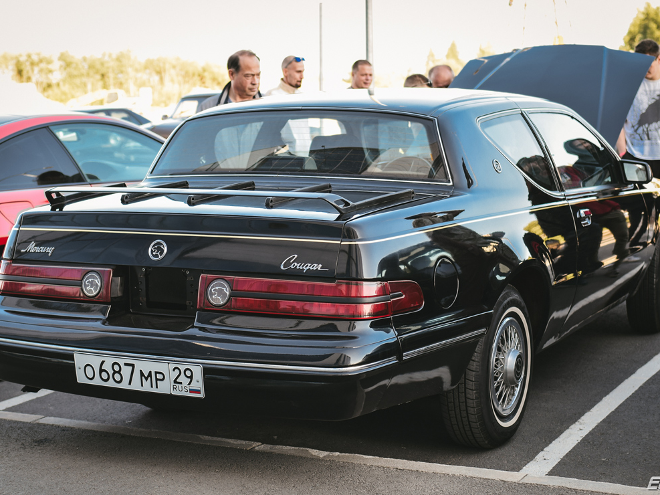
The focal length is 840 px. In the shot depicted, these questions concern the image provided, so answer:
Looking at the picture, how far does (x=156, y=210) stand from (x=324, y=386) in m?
0.98

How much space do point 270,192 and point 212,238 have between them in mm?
378

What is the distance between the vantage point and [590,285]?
4.54 meters

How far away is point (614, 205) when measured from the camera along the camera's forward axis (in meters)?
4.92

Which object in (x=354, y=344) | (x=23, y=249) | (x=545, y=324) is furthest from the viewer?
(x=545, y=324)

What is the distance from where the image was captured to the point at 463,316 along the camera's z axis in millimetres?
3322

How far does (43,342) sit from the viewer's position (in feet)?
10.8

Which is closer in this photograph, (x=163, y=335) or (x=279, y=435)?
(x=163, y=335)

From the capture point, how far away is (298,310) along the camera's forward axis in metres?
2.98

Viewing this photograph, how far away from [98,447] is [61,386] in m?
0.58

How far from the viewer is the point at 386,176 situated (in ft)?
12.5

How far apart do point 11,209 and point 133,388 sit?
230 centimetres

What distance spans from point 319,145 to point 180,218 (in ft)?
3.47

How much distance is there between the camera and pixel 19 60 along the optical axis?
258ft

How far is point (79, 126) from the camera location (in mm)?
5804

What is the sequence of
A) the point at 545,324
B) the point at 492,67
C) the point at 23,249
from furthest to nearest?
the point at 492,67, the point at 545,324, the point at 23,249

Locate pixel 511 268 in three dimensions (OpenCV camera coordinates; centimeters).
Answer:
(79, 9, 365)

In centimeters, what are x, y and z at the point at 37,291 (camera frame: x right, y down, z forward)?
(-119, 18, 342)

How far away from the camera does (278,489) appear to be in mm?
3241

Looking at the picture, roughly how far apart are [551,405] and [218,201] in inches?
83.4

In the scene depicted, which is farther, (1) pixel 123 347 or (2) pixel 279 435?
(2) pixel 279 435

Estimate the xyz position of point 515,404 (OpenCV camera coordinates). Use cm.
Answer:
(85, 71, 384)

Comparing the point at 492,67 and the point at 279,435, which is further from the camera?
the point at 492,67
